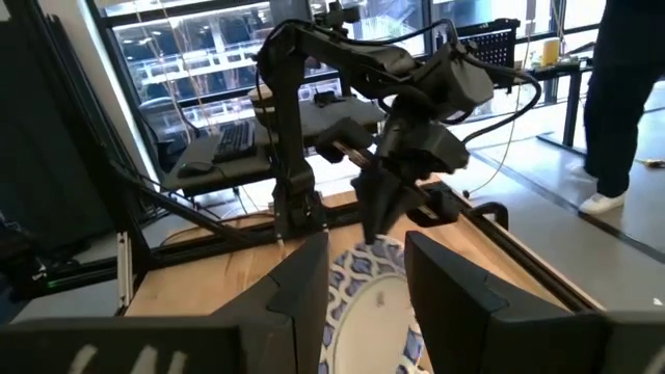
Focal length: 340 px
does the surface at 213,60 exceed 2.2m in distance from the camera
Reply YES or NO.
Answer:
YES
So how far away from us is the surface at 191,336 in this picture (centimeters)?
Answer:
3.5cm
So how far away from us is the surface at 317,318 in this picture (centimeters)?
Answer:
8.2cm
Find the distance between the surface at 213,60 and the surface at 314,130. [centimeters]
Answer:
272.0cm
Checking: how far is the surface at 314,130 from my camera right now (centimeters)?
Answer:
109.0cm
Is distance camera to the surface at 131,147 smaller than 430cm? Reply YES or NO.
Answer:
YES
